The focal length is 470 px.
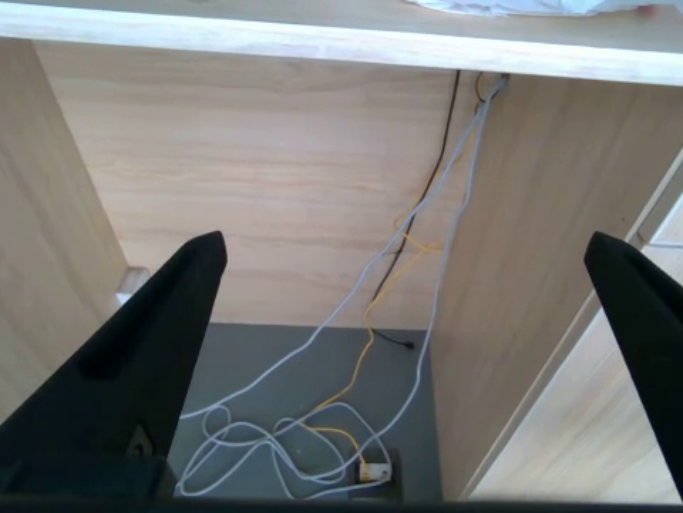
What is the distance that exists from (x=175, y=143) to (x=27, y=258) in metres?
0.29

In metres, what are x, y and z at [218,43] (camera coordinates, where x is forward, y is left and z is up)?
(0.278, 0.069, 0.120)

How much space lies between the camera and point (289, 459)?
100.5 cm

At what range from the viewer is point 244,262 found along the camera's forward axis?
1.07 meters

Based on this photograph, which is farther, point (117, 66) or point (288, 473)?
point (288, 473)

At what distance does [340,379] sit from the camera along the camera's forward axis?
1110mm

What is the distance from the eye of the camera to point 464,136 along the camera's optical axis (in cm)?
78.8

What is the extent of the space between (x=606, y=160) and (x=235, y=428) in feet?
3.01

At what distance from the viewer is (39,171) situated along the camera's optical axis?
785 mm

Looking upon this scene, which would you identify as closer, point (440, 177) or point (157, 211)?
point (440, 177)

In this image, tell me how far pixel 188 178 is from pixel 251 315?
414 mm

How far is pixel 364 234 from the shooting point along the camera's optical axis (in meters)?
0.97

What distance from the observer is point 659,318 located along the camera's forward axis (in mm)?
90

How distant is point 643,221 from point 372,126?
51.3 centimetres

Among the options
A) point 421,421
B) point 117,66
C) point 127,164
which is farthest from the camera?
point 421,421

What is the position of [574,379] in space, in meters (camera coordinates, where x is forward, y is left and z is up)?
(0.488, -0.248, -0.131)

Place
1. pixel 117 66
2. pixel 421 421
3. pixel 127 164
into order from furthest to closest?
pixel 421 421 → pixel 127 164 → pixel 117 66

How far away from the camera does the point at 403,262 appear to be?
1020 mm

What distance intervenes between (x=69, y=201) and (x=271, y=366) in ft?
1.79

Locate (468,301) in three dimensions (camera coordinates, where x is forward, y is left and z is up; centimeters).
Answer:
(82.2, -22.5, -8.0)

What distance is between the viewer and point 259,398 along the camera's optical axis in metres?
1.09

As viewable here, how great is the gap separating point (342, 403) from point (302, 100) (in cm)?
65.8
